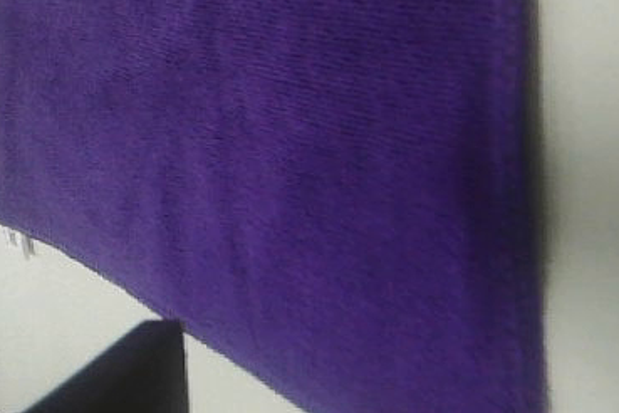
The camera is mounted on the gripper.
[INFO] lateral correction for the cloth seen at (217, 15): Left
[INFO] the cloth seen at (217, 15) height off gripper centerline, wrist view: Up: 0.037 m
[INFO] the cloth seen at (217, 15) forward distance from tips along the gripper's axis: 0.079 m
